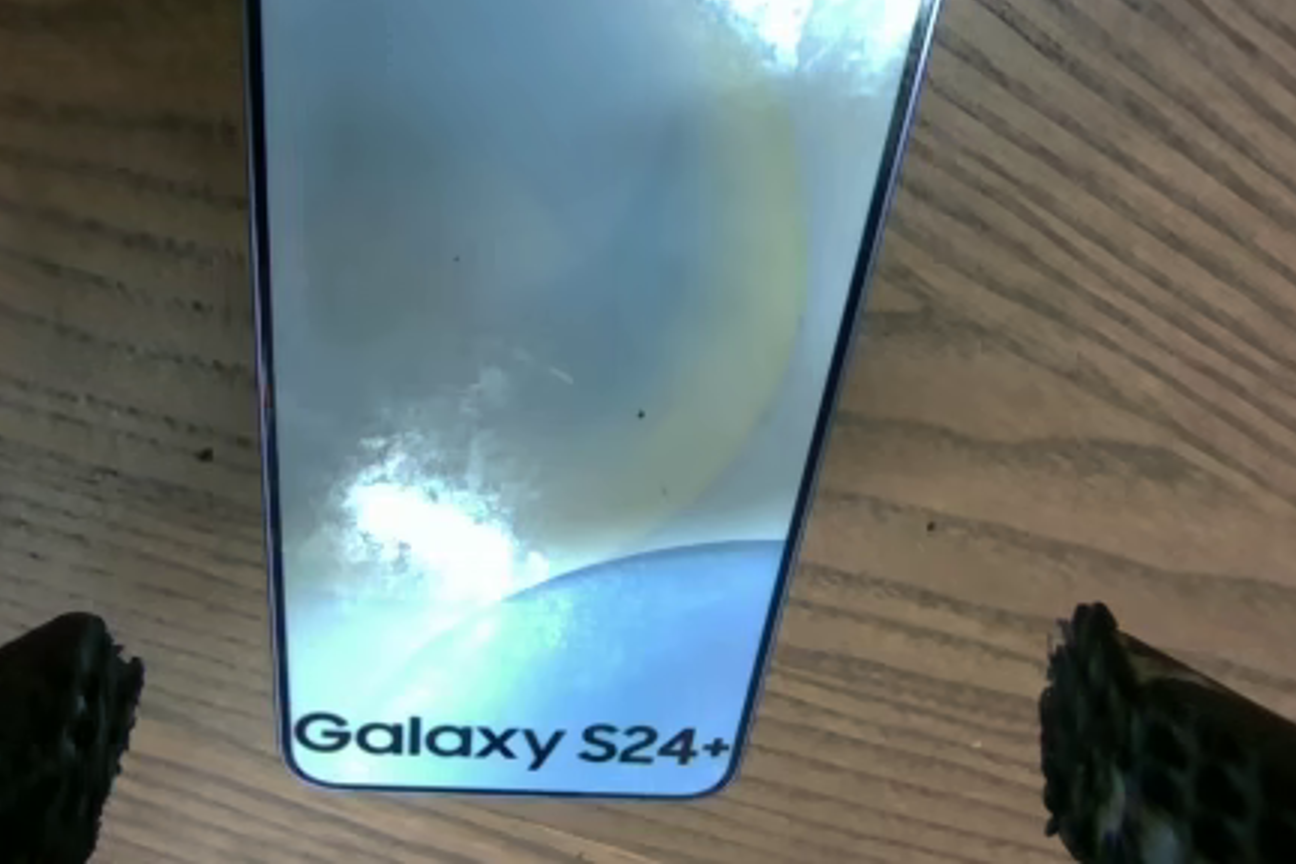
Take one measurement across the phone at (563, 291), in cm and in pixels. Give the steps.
True size ≈ 7.5 cm
Endpoints: (256, 291), (862, 291)
Size in the image = 862 - 256 = 606 px
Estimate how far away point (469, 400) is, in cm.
12.7
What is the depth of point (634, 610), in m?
0.144
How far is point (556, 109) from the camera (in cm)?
11.0
